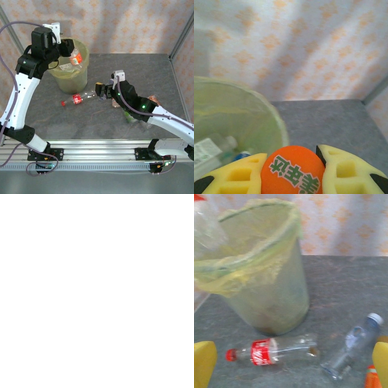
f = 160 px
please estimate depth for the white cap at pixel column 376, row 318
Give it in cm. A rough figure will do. about 37 centimeters
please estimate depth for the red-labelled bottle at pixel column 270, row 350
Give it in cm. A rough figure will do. about 37 centimeters
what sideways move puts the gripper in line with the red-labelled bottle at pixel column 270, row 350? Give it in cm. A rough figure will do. 6 centimeters to the left
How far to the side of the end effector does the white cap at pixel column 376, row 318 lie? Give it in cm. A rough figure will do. 19 centimeters to the right
